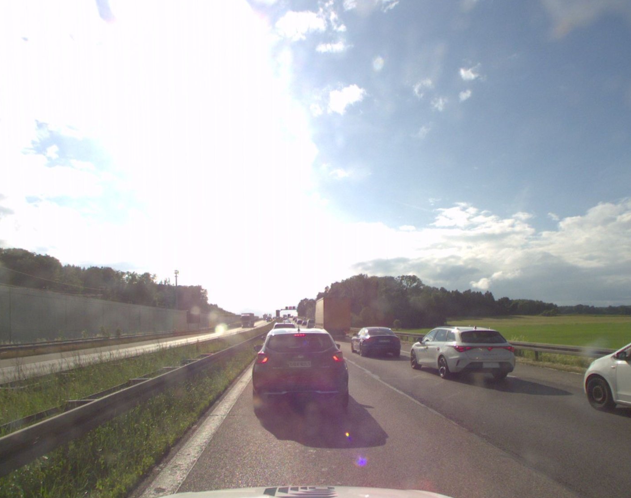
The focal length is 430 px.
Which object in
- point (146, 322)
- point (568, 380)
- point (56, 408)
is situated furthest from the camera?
point (146, 322)

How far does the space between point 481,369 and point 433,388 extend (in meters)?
1.92

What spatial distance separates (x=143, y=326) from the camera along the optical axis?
72.5m

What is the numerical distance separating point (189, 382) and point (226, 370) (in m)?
3.71

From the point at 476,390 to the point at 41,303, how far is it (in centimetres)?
4561

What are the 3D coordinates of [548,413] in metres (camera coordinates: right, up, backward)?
(3.82, -2.67, -7.01)

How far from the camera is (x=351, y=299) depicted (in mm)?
41253

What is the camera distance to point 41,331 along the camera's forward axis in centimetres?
4180

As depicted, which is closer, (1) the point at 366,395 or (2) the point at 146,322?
(1) the point at 366,395

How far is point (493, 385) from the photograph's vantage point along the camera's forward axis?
10.3 m

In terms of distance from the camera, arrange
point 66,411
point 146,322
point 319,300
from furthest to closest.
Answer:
point 146,322, point 319,300, point 66,411

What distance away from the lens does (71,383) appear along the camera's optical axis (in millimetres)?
7168

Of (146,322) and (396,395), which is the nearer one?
(396,395)

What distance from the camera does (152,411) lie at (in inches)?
226

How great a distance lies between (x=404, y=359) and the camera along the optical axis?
18114mm

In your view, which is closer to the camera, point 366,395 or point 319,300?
point 366,395

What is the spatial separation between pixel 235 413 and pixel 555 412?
17.7 feet

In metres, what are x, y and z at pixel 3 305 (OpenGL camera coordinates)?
(-27.49, -4.84, -36.44)

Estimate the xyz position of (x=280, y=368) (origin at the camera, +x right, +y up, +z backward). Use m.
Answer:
(-0.63, -2.05, -7.32)

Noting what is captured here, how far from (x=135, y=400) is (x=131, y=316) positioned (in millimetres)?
68064

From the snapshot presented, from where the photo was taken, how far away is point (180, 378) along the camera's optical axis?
8.13 metres

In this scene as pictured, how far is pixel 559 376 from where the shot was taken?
11.9 m

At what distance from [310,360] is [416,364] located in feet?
26.0
